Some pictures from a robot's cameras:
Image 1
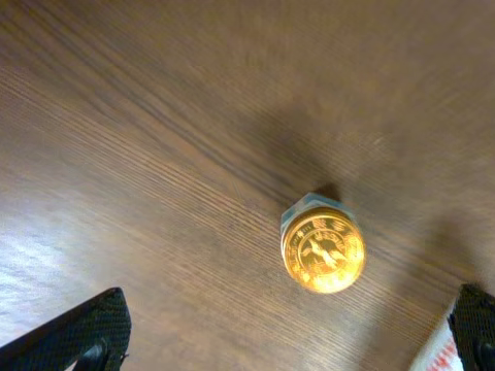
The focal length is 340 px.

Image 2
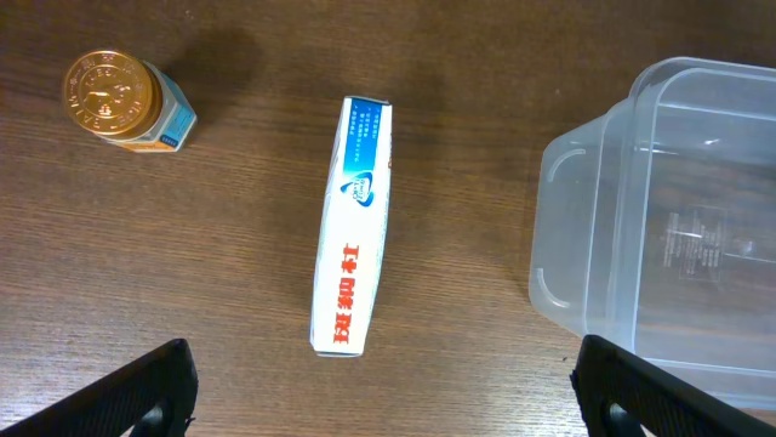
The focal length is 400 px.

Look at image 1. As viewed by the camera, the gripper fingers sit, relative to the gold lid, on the left.
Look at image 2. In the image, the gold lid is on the left.
